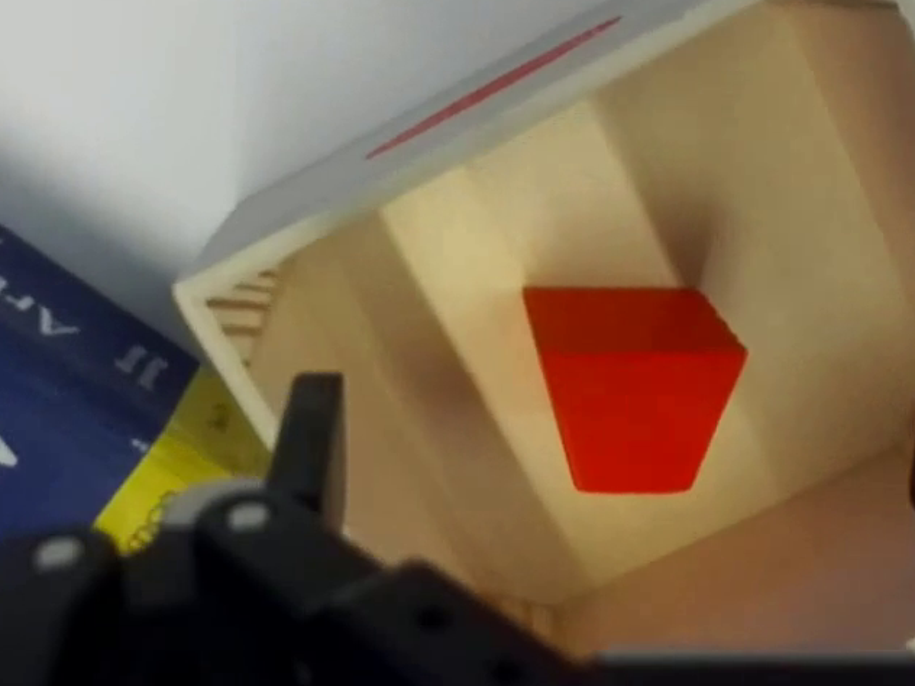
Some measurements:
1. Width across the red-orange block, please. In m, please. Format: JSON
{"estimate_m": 0.038}
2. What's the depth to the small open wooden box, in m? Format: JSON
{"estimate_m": 0.235}
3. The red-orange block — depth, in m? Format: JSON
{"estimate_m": 0.220}
